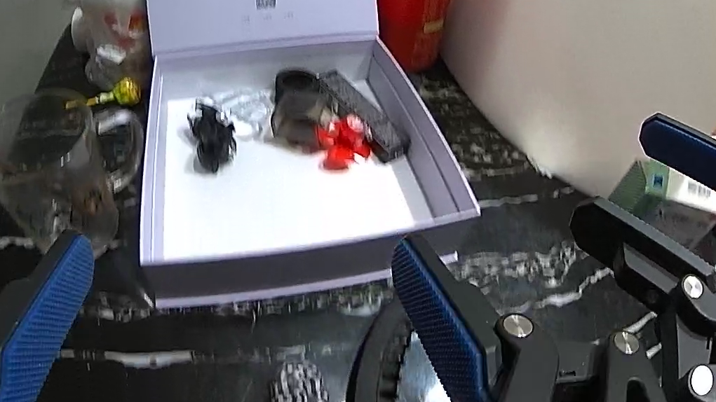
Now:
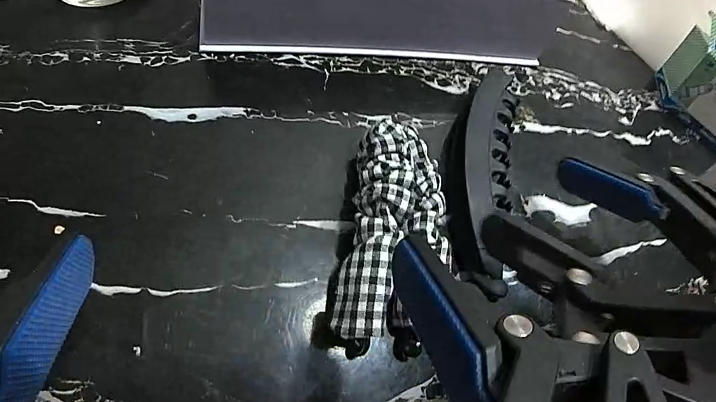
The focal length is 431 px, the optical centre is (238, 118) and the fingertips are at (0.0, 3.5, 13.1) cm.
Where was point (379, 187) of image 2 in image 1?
out of view
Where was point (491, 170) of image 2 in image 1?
[379, 391]
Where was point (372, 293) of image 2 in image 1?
out of view
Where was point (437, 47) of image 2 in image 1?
[353, 274]
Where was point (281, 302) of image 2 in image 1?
out of view
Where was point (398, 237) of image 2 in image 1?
out of view
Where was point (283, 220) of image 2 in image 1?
out of view
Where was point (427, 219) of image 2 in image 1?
out of view
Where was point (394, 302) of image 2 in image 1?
out of view
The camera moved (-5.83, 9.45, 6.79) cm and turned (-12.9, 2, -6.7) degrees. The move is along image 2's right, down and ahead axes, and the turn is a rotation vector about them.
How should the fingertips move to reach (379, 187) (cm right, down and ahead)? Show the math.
Match in image 1: out of view, so can't triangulate
Estimated depth ≈ 15.7 cm
Right of the camera ≈ 5.4 cm
Down from the camera ≈ 2.6 cm
Offset = (right, down, depth) − fingertips = (5.4, 2.6, 15.7) − (0.0, 3.5, 13.1) = (5.4, -0.9, 2.6) cm
Between the fingers? no
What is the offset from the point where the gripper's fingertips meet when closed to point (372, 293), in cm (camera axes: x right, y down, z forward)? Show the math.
Match in image 1: out of view, so can't triangulate
Estimated depth ≈ 13.8 cm
Right of the camera ≈ 4.7 cm
Down from the camera ≈ 6.2 cm
Offset = (right, down, depth) − fingertips = (4.7, 6.2, 13.8) − (0.0, 3.5, 13.1) = (4.7, 2.7, 0.7) cm
Between the fingers? no
